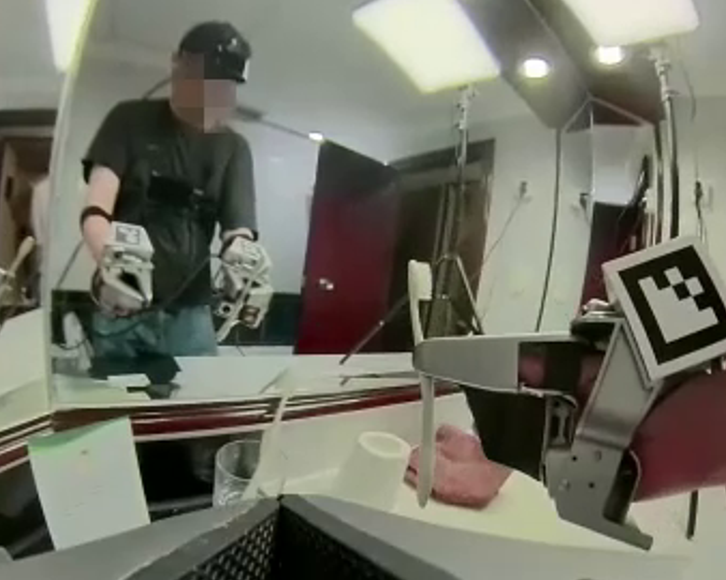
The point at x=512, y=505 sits 44 cm from the camera.
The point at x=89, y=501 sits 17 cm from the camera.
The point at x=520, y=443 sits 21 cm from the camera.
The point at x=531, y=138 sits 163 cm from the camera.
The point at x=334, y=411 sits 43 cm from the camera.
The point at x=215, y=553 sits 6 cm from the camera.
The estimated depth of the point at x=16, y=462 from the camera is 15 cm.
